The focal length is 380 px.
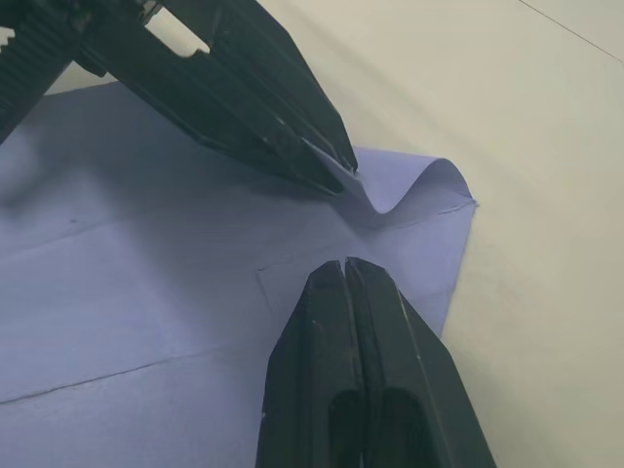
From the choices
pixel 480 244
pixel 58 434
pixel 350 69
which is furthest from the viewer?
pixel 350 69

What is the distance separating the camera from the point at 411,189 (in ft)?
0.378

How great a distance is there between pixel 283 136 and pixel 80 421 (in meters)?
0.079

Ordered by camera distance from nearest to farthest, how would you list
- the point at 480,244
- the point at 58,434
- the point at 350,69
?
the point at 58,434 → the point at 480,244 → the point at 350,69

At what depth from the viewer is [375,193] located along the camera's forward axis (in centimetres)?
11.0

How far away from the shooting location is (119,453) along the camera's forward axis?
7.9 cm

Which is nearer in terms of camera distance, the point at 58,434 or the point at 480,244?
the point at 58,434

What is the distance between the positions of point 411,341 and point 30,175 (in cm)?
11.5

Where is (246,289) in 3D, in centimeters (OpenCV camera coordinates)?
(-1.7, 1.5, 9.8)

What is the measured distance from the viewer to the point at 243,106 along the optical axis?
9.1 cm

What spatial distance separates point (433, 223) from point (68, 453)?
10.4 centimetres

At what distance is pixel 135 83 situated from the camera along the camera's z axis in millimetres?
88

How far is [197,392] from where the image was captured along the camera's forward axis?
0.085 meters

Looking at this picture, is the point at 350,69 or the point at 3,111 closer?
the point at 3,111

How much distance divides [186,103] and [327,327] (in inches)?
2.43

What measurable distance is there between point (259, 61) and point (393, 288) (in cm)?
6.0

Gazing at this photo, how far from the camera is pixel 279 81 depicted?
3.60 inches

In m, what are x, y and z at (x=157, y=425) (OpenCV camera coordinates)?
(-0.033, 0.042, 0.082)

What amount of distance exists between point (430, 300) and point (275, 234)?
0.148ft

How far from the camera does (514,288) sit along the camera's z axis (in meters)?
0.108

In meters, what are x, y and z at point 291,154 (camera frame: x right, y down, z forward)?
(-0.005, -0.020, 0.098)

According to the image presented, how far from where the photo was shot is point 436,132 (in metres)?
0.148

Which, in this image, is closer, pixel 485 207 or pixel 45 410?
pixel 45 410
